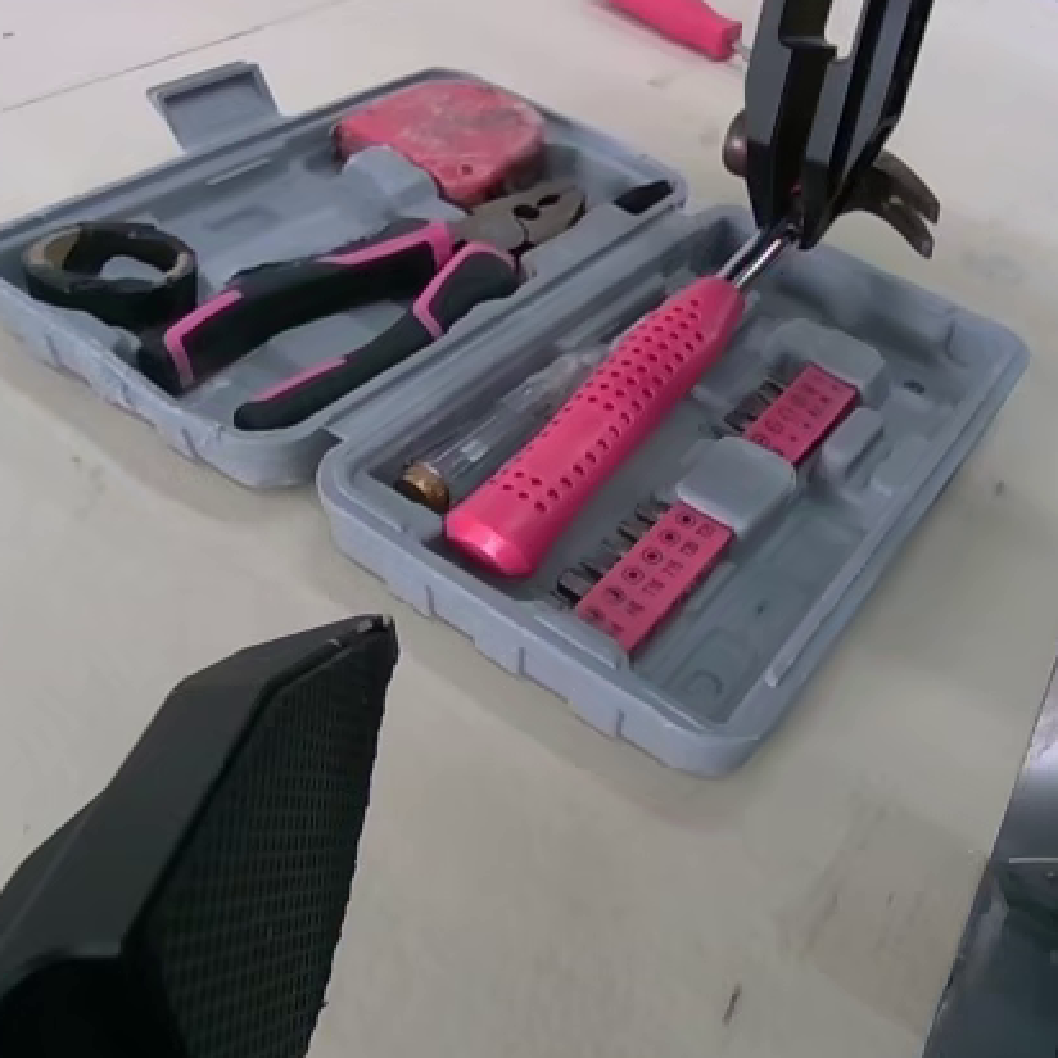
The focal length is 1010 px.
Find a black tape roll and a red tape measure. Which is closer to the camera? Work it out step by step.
Black tape roll: pixel (109, 258), depth ≈ 27.4 cm
Red tape measure: pixel (435, 132), depth ≈ 33.9 cm
Compare the depths: 27.4 < 33.9
Answer: black tape roll
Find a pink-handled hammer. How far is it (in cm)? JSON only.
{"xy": [597, 419], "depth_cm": 24.2}
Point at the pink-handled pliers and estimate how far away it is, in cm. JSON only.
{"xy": [340, 304], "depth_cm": 28.1}
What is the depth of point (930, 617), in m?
0.249
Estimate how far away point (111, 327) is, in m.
0.250
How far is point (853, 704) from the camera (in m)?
0.226
